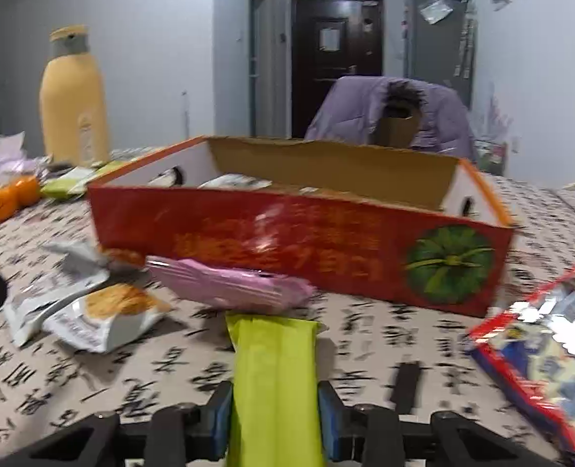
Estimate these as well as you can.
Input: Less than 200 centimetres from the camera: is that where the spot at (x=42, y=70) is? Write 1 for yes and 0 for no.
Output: 0
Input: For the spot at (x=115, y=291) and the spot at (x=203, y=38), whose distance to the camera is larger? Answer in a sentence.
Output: Out of the spot at (x=115, y=291) and the spot at (x=203, y=38), the one further from the camera is the spot at (x=203, y=38).
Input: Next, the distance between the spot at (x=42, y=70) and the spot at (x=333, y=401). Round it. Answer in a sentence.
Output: Between the spot at (x=42, y=70) and the spot at (x=333, y=401), the distance is 413 centimetres.
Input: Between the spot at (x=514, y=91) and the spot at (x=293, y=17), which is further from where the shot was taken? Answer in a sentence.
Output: Of the spot at (x=293, y=17) and the spot at (x=514, y=91), the one with the larger depth is the spot at (x=293, y=17).
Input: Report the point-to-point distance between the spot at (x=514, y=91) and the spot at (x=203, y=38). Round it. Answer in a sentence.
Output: In the real scene, the spot at (x=514, y=91) and the spot at (x=203, y=38) are separated by 219 centimetres, point to point.
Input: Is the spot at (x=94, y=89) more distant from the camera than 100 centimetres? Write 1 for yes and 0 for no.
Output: 0
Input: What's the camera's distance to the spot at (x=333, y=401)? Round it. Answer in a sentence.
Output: The z-distance from the camera to the spot at (x=333, y=401) is 11 centimetres.
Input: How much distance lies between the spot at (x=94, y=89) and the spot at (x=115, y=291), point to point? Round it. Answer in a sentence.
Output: The spot at (x=115, y=291) lies at a distance from the spot at (x=94, y=89) of about 60 centimetres.
